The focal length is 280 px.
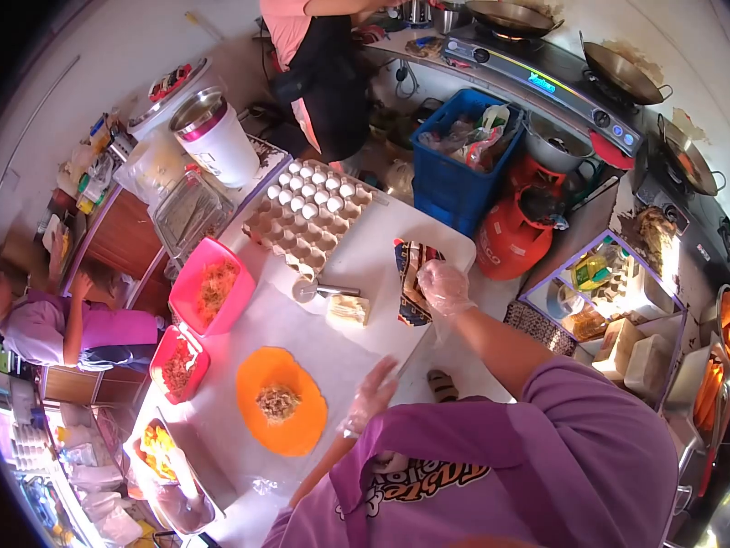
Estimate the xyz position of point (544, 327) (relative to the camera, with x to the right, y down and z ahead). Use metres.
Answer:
(0.920, 0.277, 1.211)

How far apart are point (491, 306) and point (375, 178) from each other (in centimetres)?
97.0

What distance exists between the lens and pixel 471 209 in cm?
110.3

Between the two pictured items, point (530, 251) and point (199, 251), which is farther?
point (530, 251)

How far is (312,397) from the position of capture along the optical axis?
586mm

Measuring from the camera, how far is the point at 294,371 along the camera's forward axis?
2.021 feet

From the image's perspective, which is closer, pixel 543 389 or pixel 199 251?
pixel 543 389

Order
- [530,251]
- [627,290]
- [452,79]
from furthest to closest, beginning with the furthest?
[452,79] → [530,251] → [627,290]

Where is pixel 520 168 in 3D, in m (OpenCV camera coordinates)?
(0.690, -0.486, 1.062)

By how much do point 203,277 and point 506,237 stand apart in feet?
3.472

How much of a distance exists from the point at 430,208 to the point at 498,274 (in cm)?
45.4

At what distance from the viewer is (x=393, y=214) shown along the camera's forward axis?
70.9 centimetres

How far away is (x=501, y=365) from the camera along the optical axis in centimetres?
37.5

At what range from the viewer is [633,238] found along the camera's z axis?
0.514 metres

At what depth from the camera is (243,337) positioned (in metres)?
0.678

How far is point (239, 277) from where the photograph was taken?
1.990 feet

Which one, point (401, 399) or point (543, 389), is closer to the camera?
point (543, 389)

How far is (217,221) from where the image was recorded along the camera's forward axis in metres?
0.730

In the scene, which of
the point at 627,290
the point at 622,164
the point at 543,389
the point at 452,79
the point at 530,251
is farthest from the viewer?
the point at 452,79

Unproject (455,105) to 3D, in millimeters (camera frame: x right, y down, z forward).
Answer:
(402, -803, 1101)

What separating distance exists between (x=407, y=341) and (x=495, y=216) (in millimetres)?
716

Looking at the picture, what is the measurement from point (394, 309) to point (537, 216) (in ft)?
2.194

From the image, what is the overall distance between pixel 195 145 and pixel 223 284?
37.2 cm
